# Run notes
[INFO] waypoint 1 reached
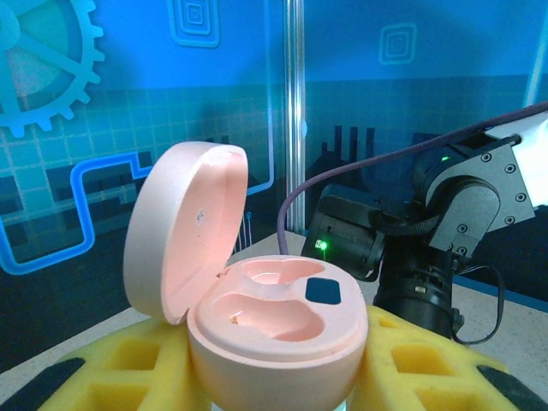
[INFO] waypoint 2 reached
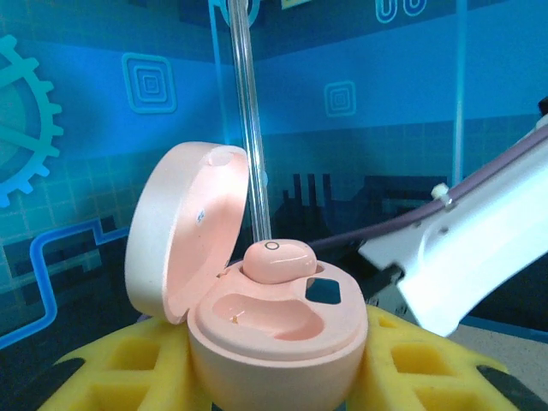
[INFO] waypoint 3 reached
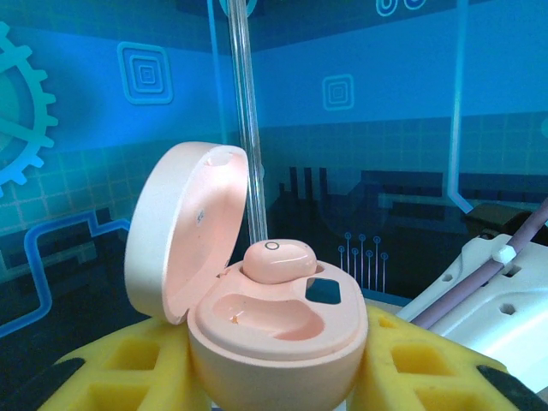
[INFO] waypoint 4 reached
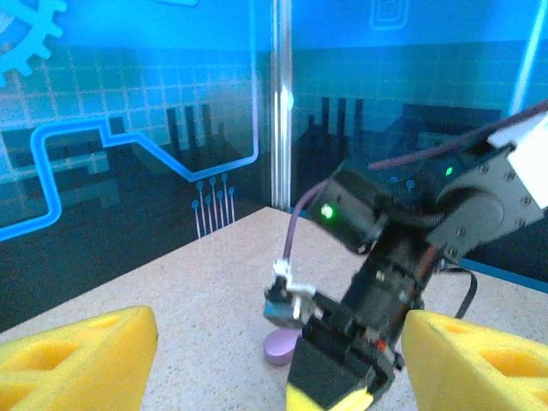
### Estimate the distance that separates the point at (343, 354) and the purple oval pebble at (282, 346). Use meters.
0.212 metres

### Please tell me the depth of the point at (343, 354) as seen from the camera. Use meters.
0.245 metres

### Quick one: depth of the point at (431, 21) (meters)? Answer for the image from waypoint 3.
0.616 metres

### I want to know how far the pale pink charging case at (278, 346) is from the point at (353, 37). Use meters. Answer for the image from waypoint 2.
0.773 metres

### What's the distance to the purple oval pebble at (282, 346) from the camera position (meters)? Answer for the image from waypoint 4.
0.439 metres

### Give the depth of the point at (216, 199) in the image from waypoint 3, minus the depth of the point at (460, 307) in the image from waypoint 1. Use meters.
-0.522 metres

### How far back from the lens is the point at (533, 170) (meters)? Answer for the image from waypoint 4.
0.227 metres

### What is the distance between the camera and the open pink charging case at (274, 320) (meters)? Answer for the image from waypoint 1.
0.072 metres

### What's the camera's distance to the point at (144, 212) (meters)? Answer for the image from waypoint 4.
0.649 metres

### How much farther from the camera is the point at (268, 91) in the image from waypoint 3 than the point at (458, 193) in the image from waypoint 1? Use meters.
0.638 metres

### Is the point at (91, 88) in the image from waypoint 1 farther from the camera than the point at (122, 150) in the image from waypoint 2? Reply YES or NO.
NO

